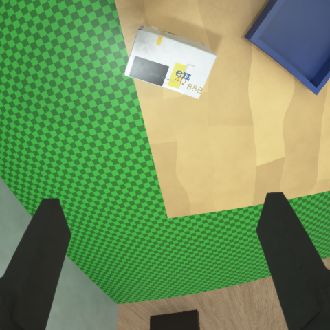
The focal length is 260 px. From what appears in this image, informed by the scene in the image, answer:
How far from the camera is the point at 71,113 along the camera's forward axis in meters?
0.343

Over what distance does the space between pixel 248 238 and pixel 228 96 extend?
0.997ft

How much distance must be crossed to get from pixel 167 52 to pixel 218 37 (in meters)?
0.092

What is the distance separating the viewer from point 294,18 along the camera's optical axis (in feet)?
0.864

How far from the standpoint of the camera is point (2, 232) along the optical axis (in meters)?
0.377

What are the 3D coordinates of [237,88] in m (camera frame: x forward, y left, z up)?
(0.324, -0.095, 0.099)

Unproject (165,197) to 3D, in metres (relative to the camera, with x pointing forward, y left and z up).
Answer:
(0.431, -0.001, -0.053)

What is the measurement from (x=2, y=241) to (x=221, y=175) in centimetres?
37.9

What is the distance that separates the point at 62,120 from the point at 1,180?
0.183 m

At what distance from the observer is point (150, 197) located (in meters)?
0.432

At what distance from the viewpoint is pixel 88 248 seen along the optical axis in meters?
0.516

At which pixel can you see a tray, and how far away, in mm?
(311, 35), 274 mm

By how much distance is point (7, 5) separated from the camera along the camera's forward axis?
0.816 feet

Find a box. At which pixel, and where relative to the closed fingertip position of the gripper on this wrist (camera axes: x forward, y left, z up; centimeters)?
(170, 60), offset (13.6, -0.6, 12.2)

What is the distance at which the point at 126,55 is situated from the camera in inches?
11.80

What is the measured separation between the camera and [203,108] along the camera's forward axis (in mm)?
341
